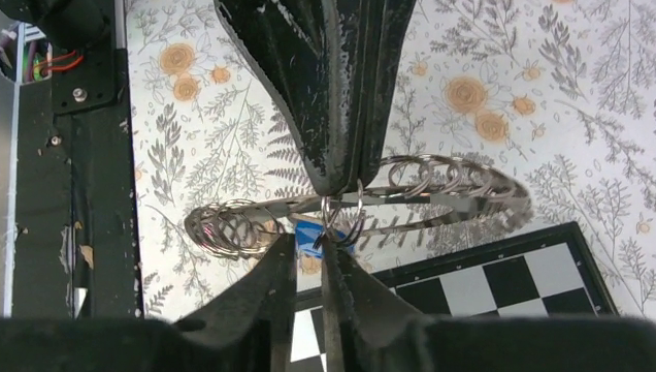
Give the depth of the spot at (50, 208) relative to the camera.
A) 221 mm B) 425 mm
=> B) 425 mm
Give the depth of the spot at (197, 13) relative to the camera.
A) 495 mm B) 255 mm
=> A) 495 mm
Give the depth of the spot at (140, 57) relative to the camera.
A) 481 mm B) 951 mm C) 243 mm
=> A) 481 mm
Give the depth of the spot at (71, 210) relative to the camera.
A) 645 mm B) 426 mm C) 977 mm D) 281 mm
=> B) 426 mm
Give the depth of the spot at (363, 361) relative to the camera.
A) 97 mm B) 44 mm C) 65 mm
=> B) 44 mm
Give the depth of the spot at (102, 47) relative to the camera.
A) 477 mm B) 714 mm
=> A) 477 mm
